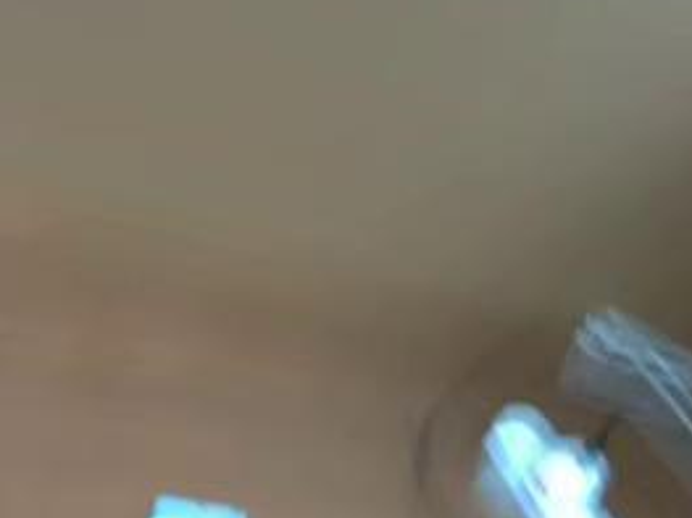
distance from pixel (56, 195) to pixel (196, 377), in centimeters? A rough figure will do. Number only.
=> 20
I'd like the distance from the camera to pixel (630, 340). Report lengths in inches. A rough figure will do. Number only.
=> 44
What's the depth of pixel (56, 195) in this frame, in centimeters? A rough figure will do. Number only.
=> 75
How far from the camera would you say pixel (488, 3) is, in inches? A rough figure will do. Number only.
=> 30
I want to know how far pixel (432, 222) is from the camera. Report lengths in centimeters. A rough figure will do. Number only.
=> 90
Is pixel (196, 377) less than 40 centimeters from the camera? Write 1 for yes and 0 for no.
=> 0
